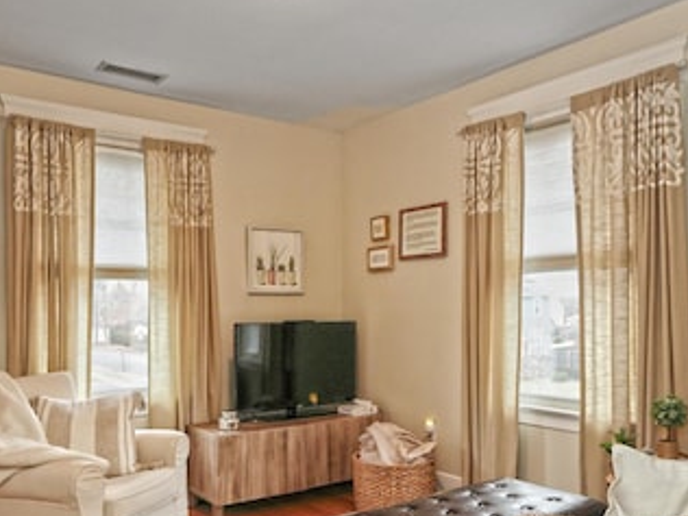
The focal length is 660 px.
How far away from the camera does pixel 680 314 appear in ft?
10.0

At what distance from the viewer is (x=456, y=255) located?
13.9 feet

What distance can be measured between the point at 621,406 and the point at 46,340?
3.07 meters

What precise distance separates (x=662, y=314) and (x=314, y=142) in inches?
112

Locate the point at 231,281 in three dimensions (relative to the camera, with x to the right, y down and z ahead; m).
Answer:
(-0.79, 0.18, 4.54)

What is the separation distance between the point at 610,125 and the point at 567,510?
191cm

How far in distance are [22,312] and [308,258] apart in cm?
209

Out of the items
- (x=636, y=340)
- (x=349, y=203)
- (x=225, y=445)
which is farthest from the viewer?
(x=349, y=203)

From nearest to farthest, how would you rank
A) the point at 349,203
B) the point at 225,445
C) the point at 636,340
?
the point at 636,340 → the point at 225,445 → the point at 349,203

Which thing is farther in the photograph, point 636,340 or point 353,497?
point 353,497

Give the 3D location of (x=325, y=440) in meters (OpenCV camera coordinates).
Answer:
(-0.13, 1.21, 4.23)

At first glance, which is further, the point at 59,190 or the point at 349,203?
the point at 349,203

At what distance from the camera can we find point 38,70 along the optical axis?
12.5ft

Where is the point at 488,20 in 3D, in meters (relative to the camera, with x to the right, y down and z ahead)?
(0.70, -1.14, 3.37)

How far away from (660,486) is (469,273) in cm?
285

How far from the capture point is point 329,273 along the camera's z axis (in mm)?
5084

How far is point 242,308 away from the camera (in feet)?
15.0

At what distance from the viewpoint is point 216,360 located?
14.1ft

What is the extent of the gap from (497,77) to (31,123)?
8.90 feet

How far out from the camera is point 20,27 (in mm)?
3234

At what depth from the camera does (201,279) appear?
169 inches

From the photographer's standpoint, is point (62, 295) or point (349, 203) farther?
point (349, 203)

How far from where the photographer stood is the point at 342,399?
4.59 m
